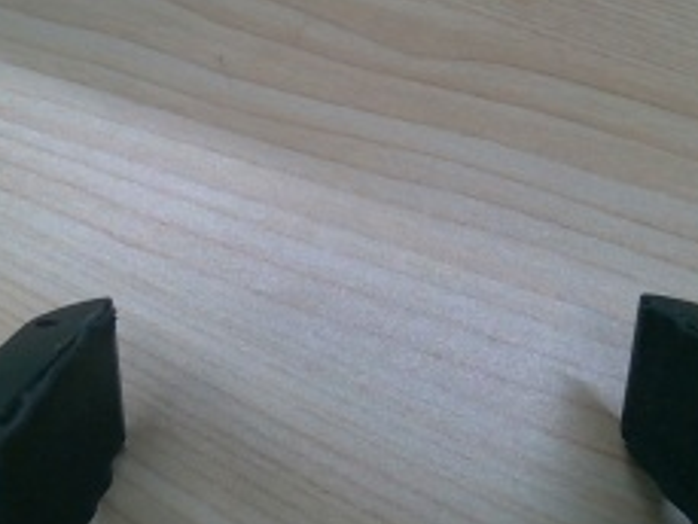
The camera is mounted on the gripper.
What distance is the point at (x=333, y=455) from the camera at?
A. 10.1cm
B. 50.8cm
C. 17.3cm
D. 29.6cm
A
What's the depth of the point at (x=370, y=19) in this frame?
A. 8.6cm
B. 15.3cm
B
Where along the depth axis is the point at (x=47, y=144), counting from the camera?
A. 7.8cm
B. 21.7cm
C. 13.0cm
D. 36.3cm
C
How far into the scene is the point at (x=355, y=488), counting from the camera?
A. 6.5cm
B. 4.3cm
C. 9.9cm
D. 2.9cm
C
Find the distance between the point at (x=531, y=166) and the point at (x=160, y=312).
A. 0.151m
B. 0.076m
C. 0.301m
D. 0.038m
B
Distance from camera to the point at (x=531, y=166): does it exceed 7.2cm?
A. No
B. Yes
B
